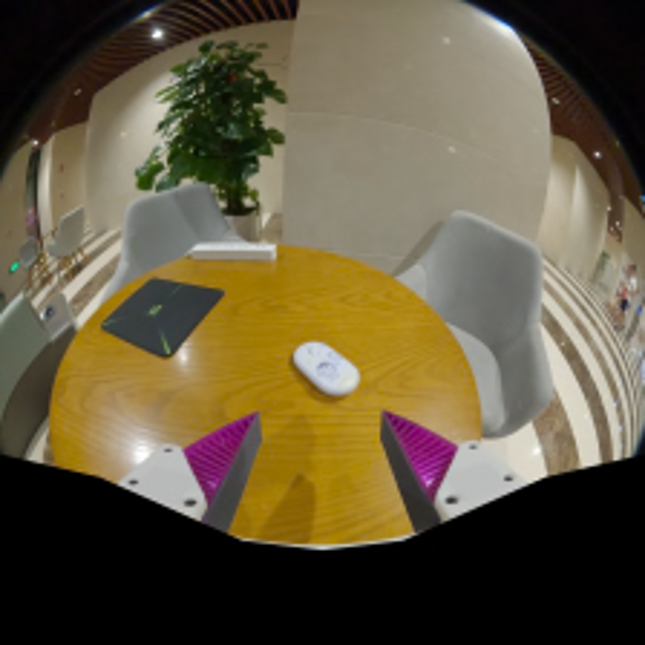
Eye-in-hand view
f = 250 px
Operator: Is the white mouse less wide than 4 centimeters? (yes/no)
Robot: No
Operator: Going by the picture alone, is the white mouse up or down from the potted plant? One word.
Robot: Down
Operator: Left or right: which way does the white mouse travel to reach the potted plant in this shot?
Robot: Left
Operator: From the camera's point of view, does the potted plant need to move closer or farther to get to the white mouse?
Robot: Closer
